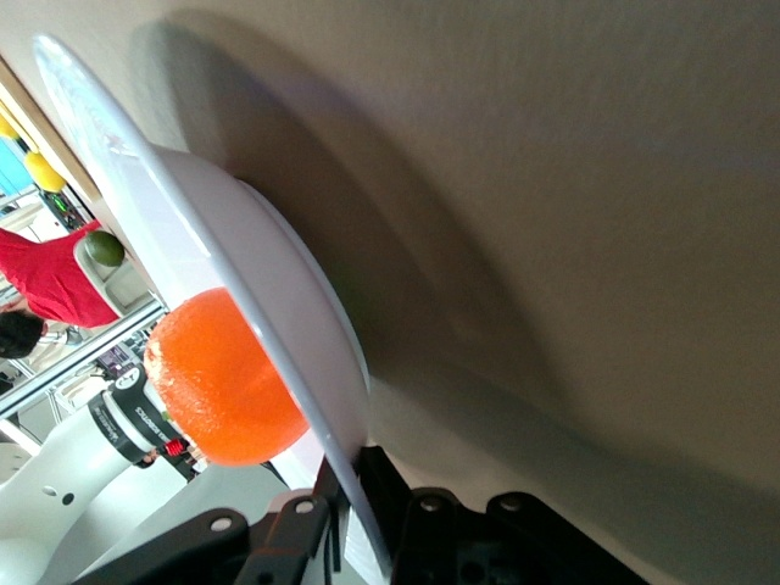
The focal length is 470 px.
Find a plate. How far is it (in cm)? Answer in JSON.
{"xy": [201, 230], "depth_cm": 9.2}
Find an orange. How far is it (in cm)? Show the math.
Position in the image: (217, 383)
Endpoints: (172, 311), (265, 460)
Span in the image = sqrt((265 - 172)^2 + (460 - 311)^2) = 176 px
Real span: about 6.4 cm
Distance from the camera = focal length * real span / span in the image = 470 * 6.4 / 176 = 17.1 cm
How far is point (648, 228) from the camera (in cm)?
6.4
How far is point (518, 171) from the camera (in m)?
0.076
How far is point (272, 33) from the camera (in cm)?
10.3
